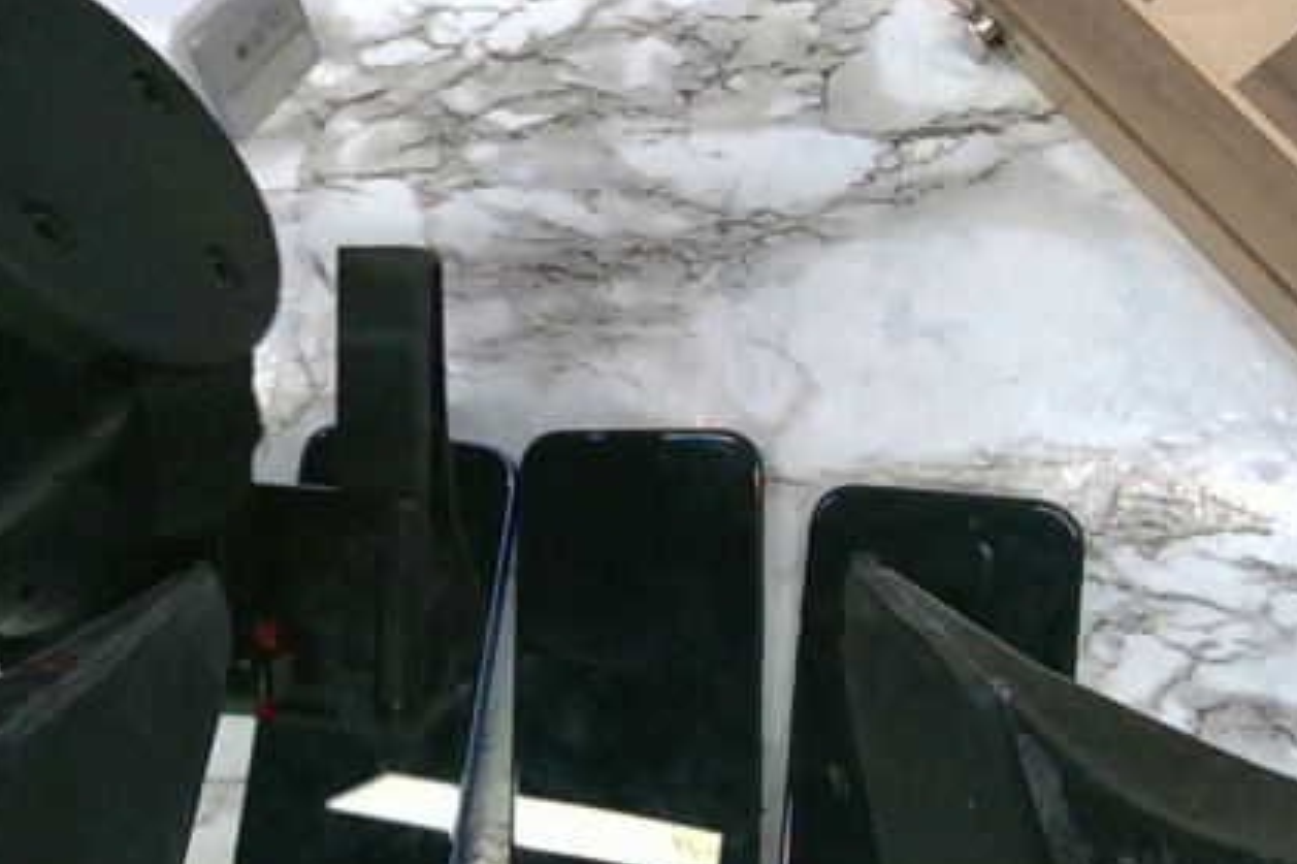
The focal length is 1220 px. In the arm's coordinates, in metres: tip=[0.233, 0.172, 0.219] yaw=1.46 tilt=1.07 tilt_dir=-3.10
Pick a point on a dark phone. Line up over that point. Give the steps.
Dark phone: at (320, 862)
Where the gripper would land: (747, 637)
Offset right in the picture: about -0.130 m
Offset up in the picture: about -0.065 m
Picture right, in the arm's axes = (cos(yaw), sin(yaw)) = (cos(1.46), sin(1.46)) = (0.111, 0.994)
Picture up, in the arm's axes = (-sin(yaw), cos(yaw)) = (-0.994, 0.111)
Move = offset right * picture right + offset up * picture up = -0.130 * (0.111, 0.994) + (-0.065) * (-0.994, 0.111) = (0.050, -0.136) m
Target = tip + move = (0.233, 0.172) + (0.050, -0.136) = (0.283, 0.036) m
Distance to move = sqrt(0.050^2 + (-0.136)^2) = 0.145 m
Lined up to begin with (within 0.02 m)? 0.145 >= 0.02, so no
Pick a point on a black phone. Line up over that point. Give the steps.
Black phone: at (995, 558)
Where the gripper would land: (747, 637)
Offset right in the picture: about 0.065 m
Offset up in the picture: about 0.018 m
Picture right, in the arm's axes = (cos(yaw), sin(yaw)) = (cos(1.46), sin(1.46)) = (0.111, 0.994)
Picture up, in the arm's axes = (-sin(yaw), cos(yaw)) = (-0.994, 0.111)
Move = offset right * picture right + offset up * picture up = 0.065 * (0.111, 0.994) + 0.018 * (-0.994, 0.111) = (-0.011, 0.067) m
Target = tip + move = (0.233, 0.172) + (-0.011, 0.067) = (0.222, 0.239) m
Distance to move = sqrt((-0.011)^2 + 0.067^2) = 0.068 m
Lined up to begin with (within 0.02 m)? 0.068 >= 0.02, so no
